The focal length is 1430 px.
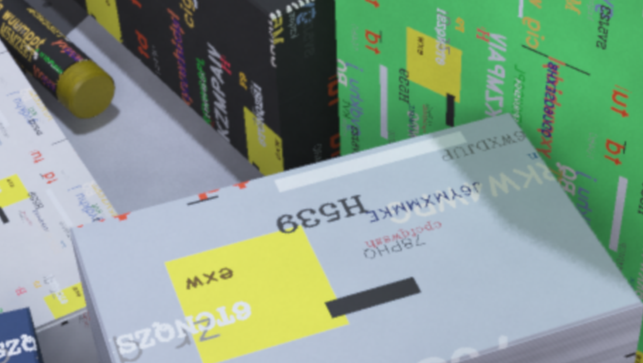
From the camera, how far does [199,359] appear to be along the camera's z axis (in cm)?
31.5

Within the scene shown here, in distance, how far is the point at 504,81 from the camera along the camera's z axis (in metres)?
0.371

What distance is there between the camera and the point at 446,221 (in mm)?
344

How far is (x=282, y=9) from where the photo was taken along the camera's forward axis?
41.8 cm

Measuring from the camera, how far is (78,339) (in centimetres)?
40.3

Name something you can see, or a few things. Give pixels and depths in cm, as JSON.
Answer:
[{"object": "box", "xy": [356, 341], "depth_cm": 31.7}, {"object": "marker", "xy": [38, 45], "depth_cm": 49.8}]

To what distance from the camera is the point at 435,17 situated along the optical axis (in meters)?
0.374
